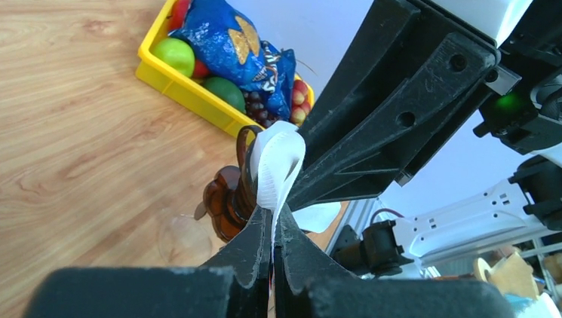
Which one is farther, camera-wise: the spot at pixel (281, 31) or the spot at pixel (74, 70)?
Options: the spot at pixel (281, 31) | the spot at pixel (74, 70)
the spot at pixel (281, 31)

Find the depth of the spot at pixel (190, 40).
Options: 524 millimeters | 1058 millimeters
524 millimeters

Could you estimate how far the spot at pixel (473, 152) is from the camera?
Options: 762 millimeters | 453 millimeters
762 millimeters

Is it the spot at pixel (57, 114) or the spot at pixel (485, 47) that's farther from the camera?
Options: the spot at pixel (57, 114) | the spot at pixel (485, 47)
the spot at pixel (57, 114)

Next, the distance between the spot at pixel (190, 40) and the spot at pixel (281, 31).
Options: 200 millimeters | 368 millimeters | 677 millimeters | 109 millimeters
368 millimeters

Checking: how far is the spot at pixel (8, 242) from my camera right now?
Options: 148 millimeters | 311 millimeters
311 millimeters

